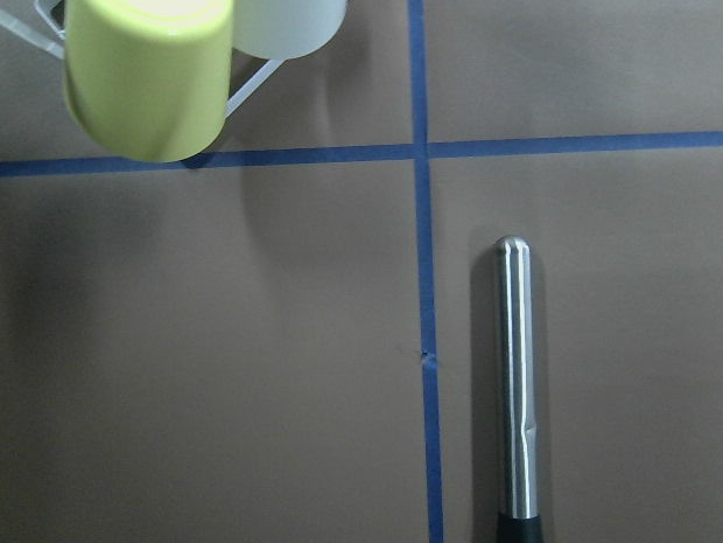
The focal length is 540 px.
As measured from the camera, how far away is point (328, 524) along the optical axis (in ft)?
1.168

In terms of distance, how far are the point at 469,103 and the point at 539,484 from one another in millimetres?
249

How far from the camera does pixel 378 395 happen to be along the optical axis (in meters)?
0.352

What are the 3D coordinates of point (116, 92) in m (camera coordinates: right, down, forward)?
(-0.099, -0.072, 0.220)

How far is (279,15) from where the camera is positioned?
237 mm

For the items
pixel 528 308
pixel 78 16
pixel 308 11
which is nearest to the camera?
pixel 78 16

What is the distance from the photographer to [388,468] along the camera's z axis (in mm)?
354

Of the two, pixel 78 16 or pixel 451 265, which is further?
pixel 451 265

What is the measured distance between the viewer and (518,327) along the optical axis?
0.335 meters

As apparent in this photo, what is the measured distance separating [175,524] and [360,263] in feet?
0.698

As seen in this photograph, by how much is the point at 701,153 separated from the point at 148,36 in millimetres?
326

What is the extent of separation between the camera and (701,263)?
34.4 cm

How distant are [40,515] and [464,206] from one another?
348 mm

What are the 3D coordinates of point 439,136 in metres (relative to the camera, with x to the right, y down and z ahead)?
(0.049, -0.086, 0.346)

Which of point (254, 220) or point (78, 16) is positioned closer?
point (78, 16)

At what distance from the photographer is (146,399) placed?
356mm

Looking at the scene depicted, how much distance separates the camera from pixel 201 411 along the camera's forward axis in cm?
35.5

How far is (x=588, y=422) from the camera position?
349 mm

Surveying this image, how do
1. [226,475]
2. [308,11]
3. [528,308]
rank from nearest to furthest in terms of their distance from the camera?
[308,11] < [528,308] < [226,475]

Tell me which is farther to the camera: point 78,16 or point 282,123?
point 282,123

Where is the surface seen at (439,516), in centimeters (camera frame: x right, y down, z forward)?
(5.1, 16.0, 35.3)

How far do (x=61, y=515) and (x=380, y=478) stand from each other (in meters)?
0.215

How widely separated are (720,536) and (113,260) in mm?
435
